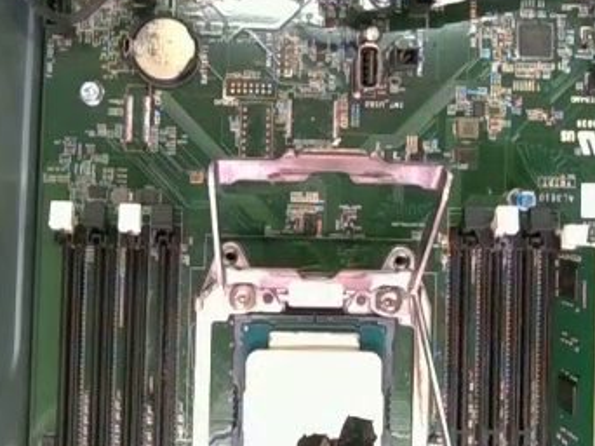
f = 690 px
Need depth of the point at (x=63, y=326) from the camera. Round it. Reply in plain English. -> Close to 9 in.
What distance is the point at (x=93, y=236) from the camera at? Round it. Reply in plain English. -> Roughly 8 in from the viewpoint.
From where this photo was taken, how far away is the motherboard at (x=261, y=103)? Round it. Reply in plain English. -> Depth: 9 in.
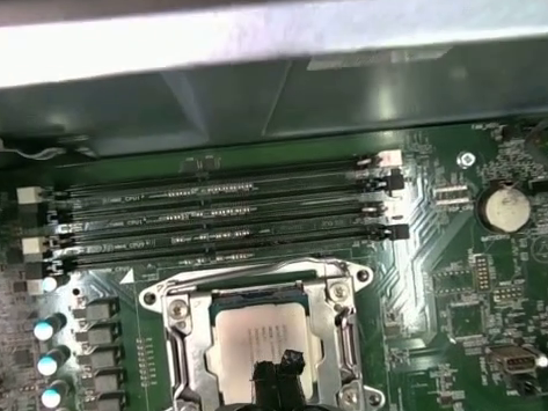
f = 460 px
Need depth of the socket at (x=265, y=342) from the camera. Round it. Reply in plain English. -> Close to 8 in.
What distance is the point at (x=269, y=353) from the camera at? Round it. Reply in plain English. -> Roughly 8 in from the viewpoint.
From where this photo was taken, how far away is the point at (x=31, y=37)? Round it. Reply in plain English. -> Depth: 2 in.
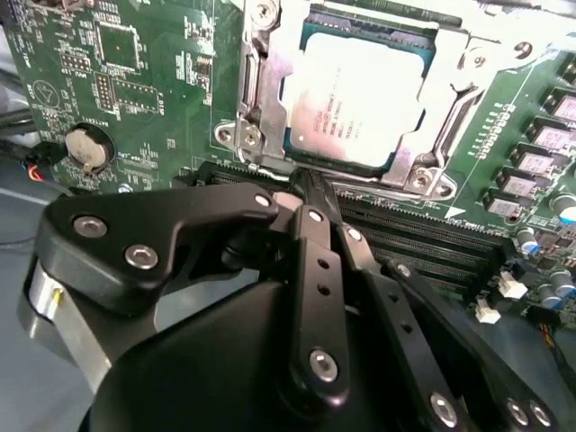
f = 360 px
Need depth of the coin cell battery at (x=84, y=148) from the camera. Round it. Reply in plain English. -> Close to 7 in.
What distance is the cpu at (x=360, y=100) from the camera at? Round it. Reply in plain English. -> Roughly 5 in from the viewpoint.
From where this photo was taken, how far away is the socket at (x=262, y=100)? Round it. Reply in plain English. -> Depth: 5 in.
